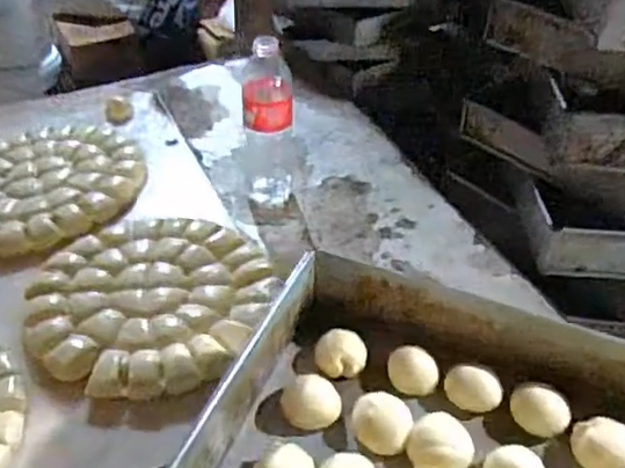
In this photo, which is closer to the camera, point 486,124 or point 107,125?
point 486,124

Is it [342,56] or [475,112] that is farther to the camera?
[342,56]

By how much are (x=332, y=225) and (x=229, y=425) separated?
1.323 ft

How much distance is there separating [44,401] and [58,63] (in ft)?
6.823

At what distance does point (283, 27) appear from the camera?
1730 mm

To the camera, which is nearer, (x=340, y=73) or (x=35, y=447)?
(x=35, y=447)

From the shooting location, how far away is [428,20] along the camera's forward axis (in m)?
1.703

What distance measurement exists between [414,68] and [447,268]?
1.025m

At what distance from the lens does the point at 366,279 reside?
2.064 feet

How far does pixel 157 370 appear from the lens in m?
0.668

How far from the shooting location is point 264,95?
2.763ft

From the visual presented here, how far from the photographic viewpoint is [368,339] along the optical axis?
65.0cm

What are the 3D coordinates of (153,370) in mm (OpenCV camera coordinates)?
(-157, 135, 667)

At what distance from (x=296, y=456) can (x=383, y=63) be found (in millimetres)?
1382

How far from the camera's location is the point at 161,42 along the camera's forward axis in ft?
8.506

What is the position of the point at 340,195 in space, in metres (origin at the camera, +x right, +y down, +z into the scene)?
(0.038, -0.054, 0.950)

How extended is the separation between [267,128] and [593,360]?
0.462 meters

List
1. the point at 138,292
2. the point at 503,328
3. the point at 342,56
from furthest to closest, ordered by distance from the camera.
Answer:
the point at 342,56 > the point at 138,292 > the point at 503,328

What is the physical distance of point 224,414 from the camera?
1.727ft

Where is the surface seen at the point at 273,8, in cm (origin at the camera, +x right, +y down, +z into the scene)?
(-10.0, -57.0, 171.6)

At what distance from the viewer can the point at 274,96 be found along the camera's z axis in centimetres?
84.3

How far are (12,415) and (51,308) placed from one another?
0.446 ft

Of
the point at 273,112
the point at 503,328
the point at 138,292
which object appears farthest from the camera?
the point at 273,112
